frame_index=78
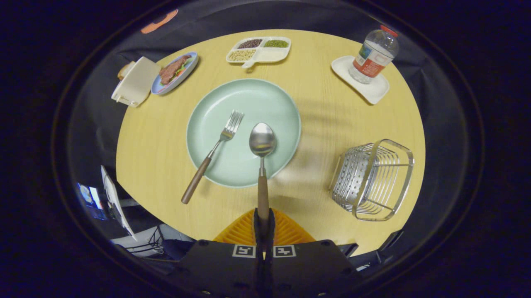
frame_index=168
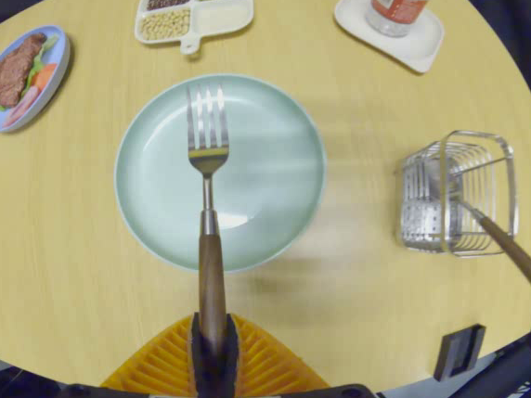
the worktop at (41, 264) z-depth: 27.8 cm
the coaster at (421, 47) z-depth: 29.8 cm
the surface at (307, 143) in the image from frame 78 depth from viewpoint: 21.1 cm
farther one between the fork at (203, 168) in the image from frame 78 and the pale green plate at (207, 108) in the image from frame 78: the pale green plate
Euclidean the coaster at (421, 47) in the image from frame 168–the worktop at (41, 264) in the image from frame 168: 57.2 cm
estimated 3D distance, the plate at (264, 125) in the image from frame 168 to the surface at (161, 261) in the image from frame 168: 18.5 cm
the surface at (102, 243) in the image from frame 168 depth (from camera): 28.1 cm
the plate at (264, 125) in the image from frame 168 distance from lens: 28.7 cm
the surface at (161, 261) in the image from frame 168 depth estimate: 27.7 cm
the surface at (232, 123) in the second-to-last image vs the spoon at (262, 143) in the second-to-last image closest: the spoon at (262, 143) in the second-to-last image
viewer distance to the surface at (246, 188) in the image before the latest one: 21.3 cm
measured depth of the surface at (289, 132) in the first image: 20.6 cm
